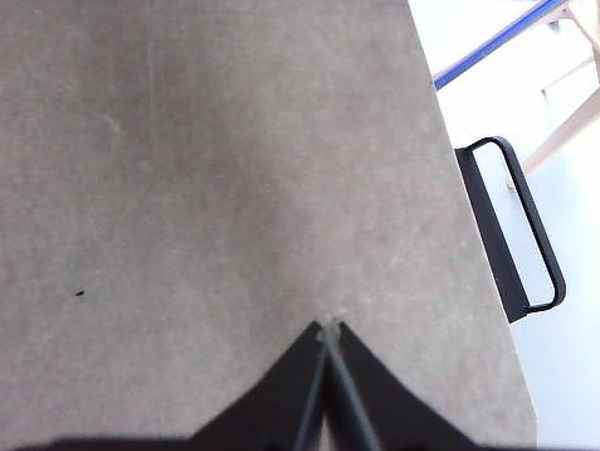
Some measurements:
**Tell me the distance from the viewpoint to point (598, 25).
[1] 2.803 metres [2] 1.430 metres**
2

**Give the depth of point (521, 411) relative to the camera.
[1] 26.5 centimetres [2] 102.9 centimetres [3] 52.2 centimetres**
3

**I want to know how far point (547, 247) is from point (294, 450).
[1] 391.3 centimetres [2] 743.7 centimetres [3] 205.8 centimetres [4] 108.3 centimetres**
4

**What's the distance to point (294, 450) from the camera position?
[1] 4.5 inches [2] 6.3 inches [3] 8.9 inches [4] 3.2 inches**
4

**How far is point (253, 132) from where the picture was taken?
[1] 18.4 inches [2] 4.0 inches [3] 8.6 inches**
1

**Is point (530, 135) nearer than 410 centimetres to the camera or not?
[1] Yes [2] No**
1

